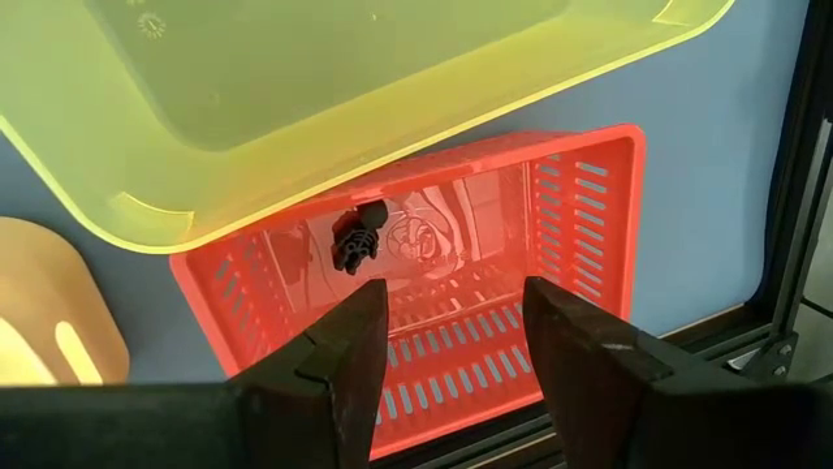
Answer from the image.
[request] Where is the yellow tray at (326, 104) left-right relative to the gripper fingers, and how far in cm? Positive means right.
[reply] -4.4
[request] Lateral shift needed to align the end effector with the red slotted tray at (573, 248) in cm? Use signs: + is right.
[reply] +6.0
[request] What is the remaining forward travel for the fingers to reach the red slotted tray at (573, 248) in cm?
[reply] 7.8
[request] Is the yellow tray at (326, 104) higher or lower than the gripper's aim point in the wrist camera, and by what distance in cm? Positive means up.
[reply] +4.5
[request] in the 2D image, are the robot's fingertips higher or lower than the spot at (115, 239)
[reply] lower
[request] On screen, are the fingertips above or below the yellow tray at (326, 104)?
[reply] below
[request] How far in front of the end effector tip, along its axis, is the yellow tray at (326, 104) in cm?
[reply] 7.3
